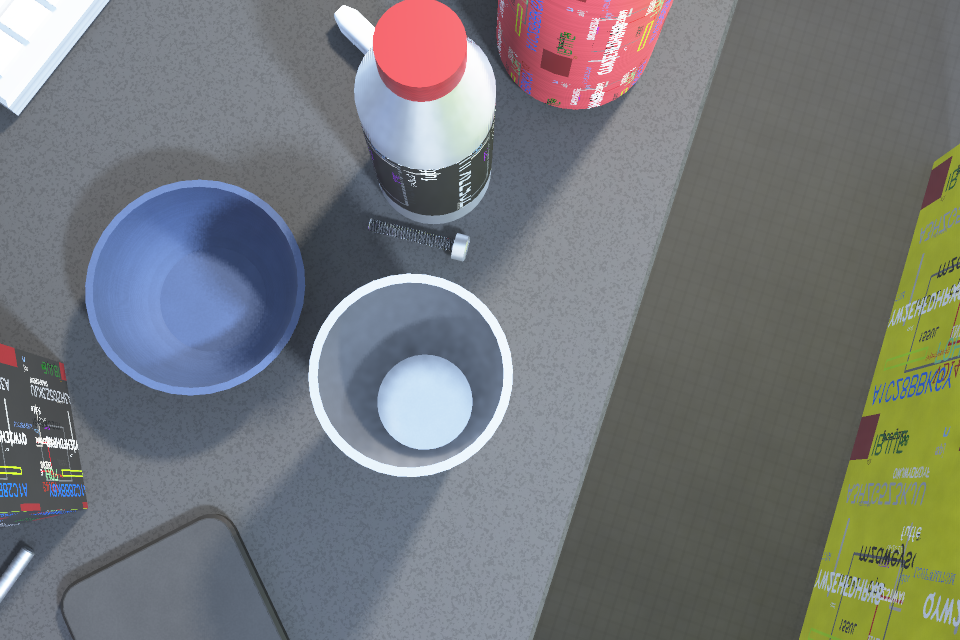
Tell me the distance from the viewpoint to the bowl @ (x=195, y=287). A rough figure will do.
roughly 466 millimeters
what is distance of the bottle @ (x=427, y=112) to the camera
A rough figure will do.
roughly 363 millimeters
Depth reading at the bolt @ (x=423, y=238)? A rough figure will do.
roughly 466 millimeters
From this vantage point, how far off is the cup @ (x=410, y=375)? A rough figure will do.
roughly 460 millimeters
